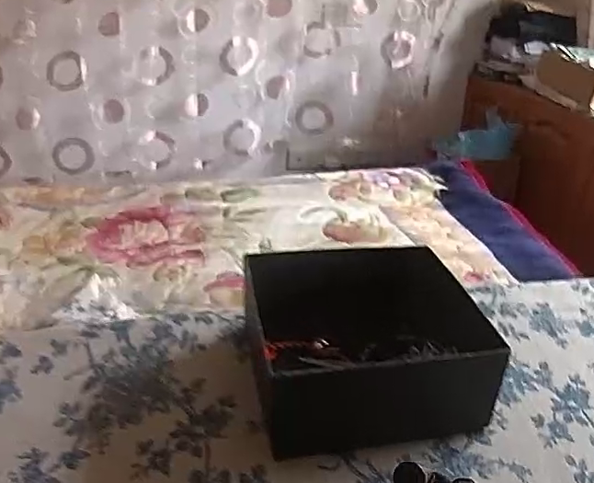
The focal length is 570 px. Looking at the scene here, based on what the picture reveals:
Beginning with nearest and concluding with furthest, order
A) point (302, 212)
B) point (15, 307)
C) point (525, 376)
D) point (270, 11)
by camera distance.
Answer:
point (525, 376) → point (15, 307) → point (302, 212) → point (270, 11)

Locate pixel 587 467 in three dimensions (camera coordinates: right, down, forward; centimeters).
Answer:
(15.9, 12.3, 26.5)

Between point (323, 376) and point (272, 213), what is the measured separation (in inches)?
42.08

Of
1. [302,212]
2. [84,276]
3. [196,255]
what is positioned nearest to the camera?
[84,276]

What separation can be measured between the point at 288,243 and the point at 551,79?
1264 millimetres

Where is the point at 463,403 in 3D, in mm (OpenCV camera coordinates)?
(88, 85, 282)

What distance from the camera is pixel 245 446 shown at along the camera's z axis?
11.29 inches

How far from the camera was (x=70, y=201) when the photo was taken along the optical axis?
1369 millimetres

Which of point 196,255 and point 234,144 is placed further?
point 234,144

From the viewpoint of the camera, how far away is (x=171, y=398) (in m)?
0.323

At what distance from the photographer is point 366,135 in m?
2.272

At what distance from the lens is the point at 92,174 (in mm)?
2079

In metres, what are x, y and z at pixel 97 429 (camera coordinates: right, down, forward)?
(-0.118, 0.100, 0.297)

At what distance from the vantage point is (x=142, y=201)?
1.371 meters

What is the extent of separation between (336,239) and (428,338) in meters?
0.848

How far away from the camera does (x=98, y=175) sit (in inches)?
82.15

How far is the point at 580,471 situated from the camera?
0.264 metres

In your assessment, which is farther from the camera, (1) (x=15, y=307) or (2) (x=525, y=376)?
(1) (x=15, y=307)

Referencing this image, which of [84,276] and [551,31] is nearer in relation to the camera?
[84,276]

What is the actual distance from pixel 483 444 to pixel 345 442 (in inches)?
3.11

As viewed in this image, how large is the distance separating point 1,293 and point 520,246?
1089 millimetres

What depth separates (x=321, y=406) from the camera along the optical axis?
264 millimetres

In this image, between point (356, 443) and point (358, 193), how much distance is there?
1.185 meters
